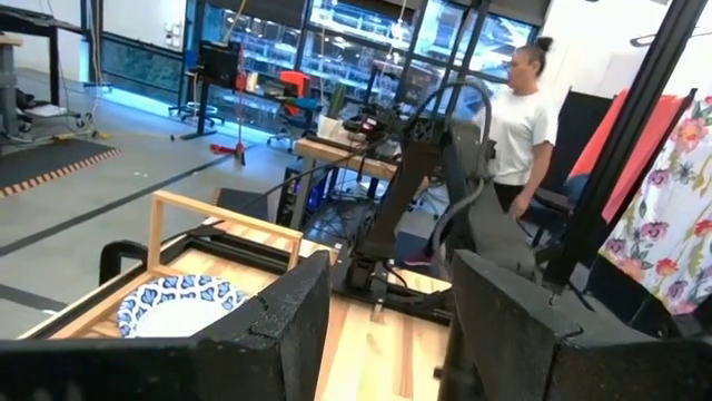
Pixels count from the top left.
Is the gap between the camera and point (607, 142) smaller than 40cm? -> No.
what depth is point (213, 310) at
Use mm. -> 583
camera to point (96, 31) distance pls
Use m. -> 4.780
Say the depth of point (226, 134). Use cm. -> 529.8
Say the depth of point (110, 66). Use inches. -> 201.4
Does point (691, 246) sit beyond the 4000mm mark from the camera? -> No.
